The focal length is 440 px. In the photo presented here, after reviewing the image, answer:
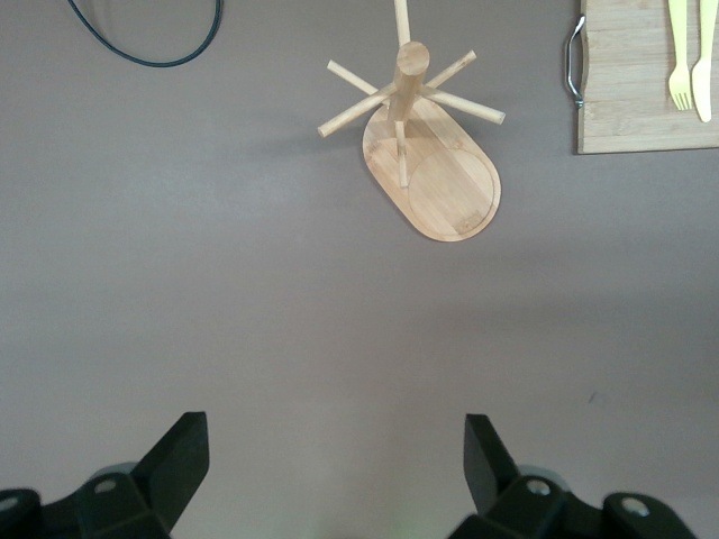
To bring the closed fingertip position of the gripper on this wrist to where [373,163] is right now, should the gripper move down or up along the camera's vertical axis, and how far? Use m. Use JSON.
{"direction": "up", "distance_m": 0.215}

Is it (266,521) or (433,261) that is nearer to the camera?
(433,261)

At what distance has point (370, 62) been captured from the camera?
0.593 m

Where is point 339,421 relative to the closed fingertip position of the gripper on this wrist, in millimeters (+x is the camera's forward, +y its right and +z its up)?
(505, -25, -165)

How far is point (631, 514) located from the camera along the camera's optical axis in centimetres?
9.3

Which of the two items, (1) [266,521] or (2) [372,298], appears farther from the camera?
(1) [266,521]

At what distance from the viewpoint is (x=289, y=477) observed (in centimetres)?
68.5

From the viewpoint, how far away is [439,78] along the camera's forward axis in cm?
45.0

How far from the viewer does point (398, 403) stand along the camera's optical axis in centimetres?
66.3

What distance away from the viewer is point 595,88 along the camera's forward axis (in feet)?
1.880

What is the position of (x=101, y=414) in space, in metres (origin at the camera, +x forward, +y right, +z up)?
(0.678, -0.411, -0.221)

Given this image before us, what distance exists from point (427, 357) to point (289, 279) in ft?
0.773

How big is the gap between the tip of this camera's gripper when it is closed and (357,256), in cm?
47.5

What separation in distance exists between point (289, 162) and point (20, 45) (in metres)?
0.403

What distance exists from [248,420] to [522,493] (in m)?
0.634

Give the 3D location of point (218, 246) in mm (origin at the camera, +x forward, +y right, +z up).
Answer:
(635, -211, 41)

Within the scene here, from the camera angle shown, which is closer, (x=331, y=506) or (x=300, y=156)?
(x=300, y=156)

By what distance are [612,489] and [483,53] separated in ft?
2.230

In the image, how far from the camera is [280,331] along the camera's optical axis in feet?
2.136

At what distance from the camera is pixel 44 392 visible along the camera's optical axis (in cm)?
67.5

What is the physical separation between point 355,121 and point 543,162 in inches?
10.53

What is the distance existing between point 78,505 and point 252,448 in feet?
2.065

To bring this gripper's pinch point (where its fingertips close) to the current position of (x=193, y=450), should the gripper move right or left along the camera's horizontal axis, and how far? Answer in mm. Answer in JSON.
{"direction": "left", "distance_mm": 44}

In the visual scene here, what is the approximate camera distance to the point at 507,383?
653mm

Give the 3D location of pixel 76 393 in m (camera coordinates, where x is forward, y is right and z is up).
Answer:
(0.674, -0.447, -0.187)
